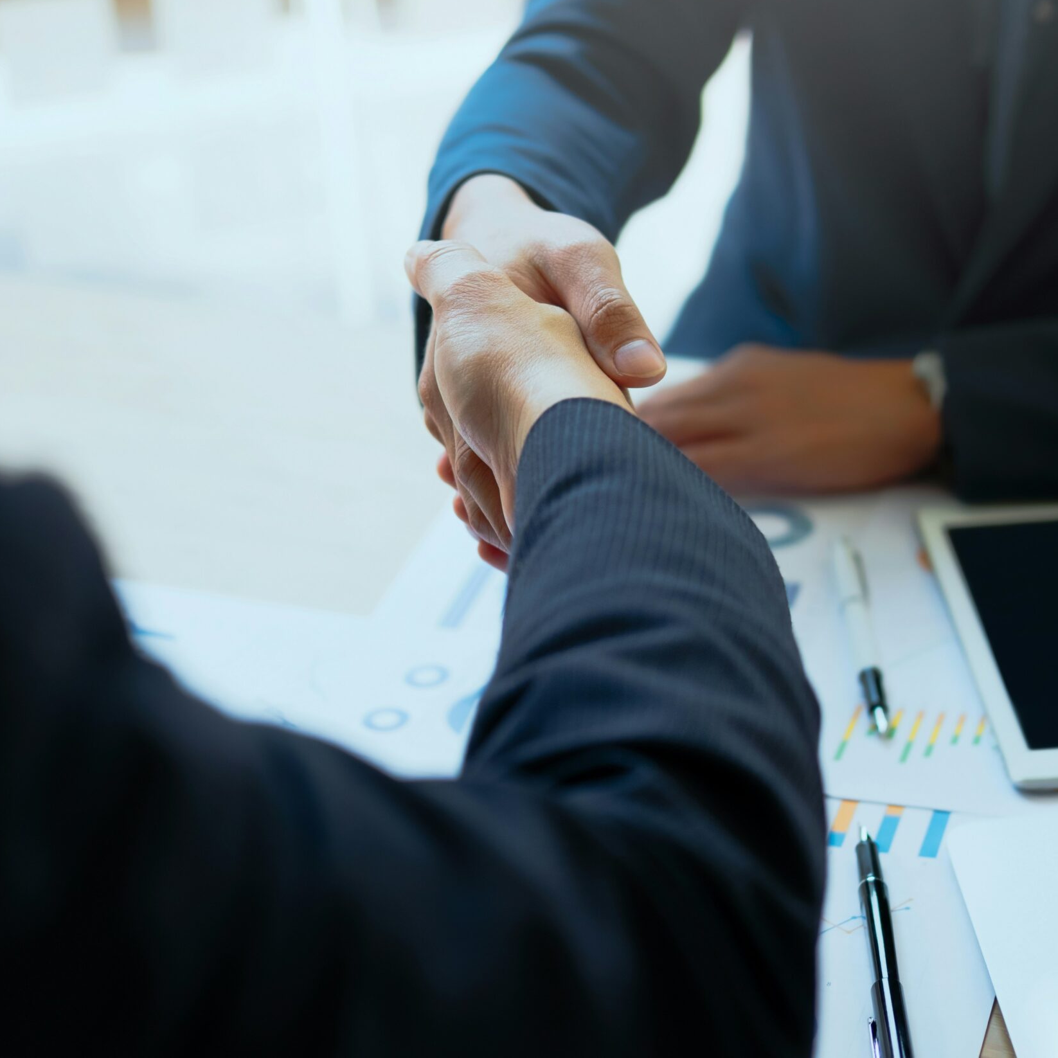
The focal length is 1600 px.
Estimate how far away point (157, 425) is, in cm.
101.7
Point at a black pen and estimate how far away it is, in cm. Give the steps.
Position in the image: (860, 630)
Opposite edges: (841, 538), (883, 736)
Size in the image = sqrt((883 - 841)^2 + (736 - 538)^2) = 202 px
Actual size: about 9.6 cm
Distance = focal length * actual size / size in the image = 1600 * 9.6 / 202 = 76.0 cm
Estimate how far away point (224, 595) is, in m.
0.832
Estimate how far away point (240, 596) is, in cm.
83.3
